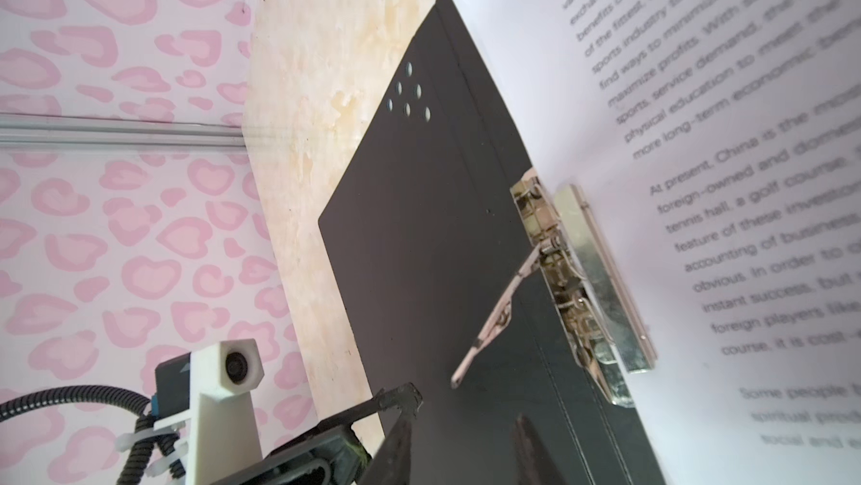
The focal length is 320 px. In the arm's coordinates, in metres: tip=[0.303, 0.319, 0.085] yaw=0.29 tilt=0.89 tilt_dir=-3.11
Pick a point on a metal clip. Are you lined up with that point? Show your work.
Metal clip: pixel (576, 271)
Where the gripper would land if lowered vertically: (581, 348)
Error right in the image ≈ -0.004 m
Error up in the image ≈ 0.031 m
Image right, in the arm's axes = (cos(yaw), sin(yaw)) = (cos(0.29), sin(0.29)) = (0.958, 0.286)
Image up, in the arm's axes = (-sin(yaw), cos(yaw)) = (-0.286, 0.958)
Move = error right * image right + error up * image up = -0.004 * (0.958, 0.286) + 0.031 * (-0.286, 0.958) = (-0.013, 0.029) m
New position = tip + move = (0.303, 0.319) + (-0.013, 0.029) = (0.290, 0.348) m
Distance to move = sqrt((-0.013)^2 + 0.029^2) = 0.032 m
Lined up (within 0.02 m)? 0.032 >= 0.02, so no
